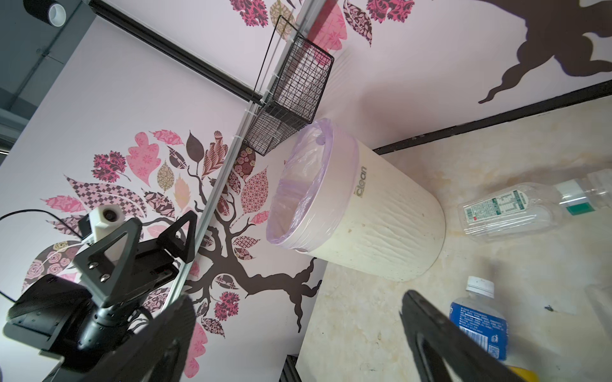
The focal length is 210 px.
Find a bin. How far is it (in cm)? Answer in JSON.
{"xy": [351, 212], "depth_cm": 34.3}
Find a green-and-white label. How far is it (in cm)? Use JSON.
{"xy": [511, 202], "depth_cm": 30.5}
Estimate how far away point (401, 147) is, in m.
0.662
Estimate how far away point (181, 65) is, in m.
0.694
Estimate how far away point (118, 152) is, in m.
0.621
